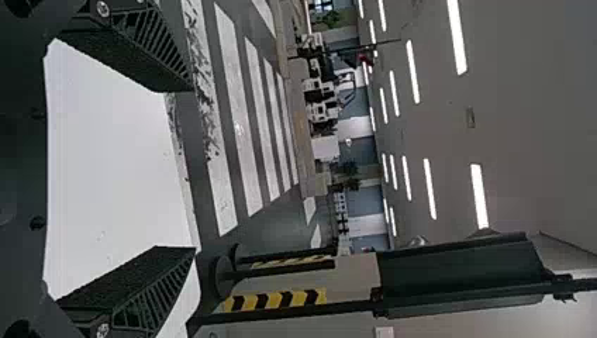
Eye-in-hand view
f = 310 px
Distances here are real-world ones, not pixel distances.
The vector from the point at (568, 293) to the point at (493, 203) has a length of 250 centimetres.
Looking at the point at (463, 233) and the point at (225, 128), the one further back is the point at (463, 233).
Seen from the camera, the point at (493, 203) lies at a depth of 352 centimetres.
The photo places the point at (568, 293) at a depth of 127 centimetres.
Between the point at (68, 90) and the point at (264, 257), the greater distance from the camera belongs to the point at (264, 257).
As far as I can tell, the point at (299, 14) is 1013 centimetres from the camera.
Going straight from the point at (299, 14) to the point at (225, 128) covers 864 centimetres.
